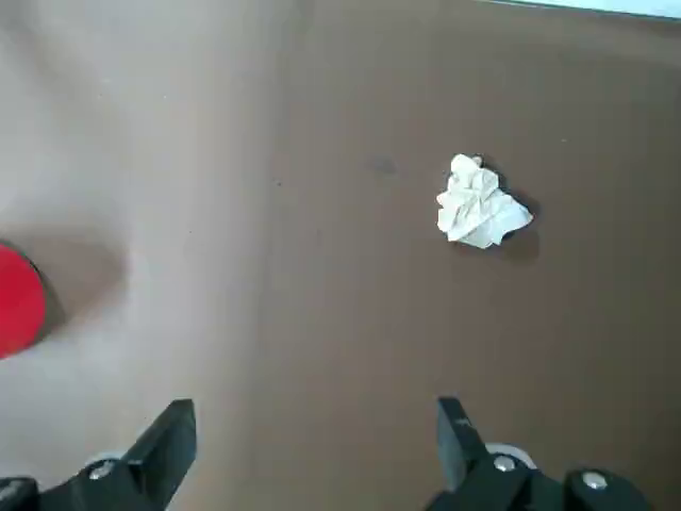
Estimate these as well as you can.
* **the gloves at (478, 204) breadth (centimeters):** 11
